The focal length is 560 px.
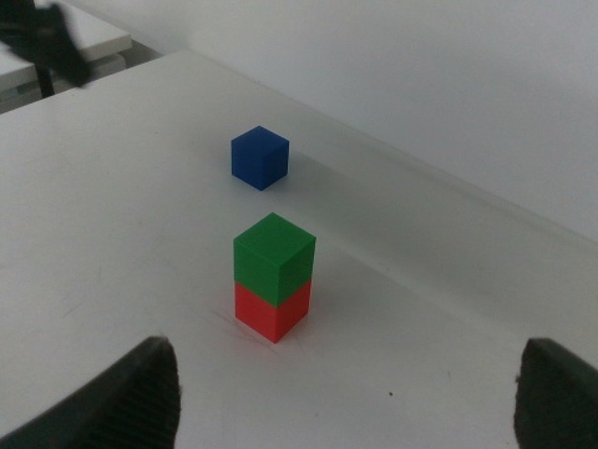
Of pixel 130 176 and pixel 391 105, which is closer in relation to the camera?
pixel 130 176

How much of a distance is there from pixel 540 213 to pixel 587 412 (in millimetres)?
675

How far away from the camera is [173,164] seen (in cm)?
72.2

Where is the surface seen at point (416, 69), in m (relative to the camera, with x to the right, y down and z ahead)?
(0.153, -0.201, 0.728)

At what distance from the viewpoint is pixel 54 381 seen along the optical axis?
18.52 inches

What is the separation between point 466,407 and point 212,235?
31.5 centimetres

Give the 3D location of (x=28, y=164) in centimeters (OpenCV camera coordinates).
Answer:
(-32.7, -7.3, 69.3)

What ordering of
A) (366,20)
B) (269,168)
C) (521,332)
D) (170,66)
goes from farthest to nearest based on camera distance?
(170,66) → (366,20) → (269,168) → (521,332)

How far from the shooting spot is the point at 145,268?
577 millimetres

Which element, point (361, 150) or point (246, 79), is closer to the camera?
point (361, 150)

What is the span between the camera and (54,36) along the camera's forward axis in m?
0.416

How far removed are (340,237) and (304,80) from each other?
32.2 cm

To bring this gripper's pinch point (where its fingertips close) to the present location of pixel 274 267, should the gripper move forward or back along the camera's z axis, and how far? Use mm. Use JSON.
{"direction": "forward", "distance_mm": 341}

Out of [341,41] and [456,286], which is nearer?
[456,286]

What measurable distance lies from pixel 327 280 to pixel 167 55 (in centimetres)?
64.2

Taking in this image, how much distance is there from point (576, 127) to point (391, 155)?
24.3cm

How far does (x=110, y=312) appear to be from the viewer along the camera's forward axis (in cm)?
53.0

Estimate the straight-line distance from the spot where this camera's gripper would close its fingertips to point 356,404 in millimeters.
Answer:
380

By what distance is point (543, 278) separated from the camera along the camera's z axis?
621 mm

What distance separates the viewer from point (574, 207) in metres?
0.678

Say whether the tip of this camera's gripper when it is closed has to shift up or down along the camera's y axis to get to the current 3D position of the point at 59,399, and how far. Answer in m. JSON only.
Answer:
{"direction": "down", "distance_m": 0.108}

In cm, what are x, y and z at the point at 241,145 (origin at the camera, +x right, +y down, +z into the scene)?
(-6.9, -9.5, 67.5)

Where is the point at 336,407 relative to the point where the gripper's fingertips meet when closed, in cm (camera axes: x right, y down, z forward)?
(2.2, 12.1, 35.5)

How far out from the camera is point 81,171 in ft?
2.268

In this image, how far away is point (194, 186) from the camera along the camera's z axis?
0.691 meters

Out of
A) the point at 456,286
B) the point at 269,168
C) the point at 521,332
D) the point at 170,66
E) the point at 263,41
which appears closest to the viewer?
the point at 521,332

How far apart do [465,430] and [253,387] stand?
0.592 feet
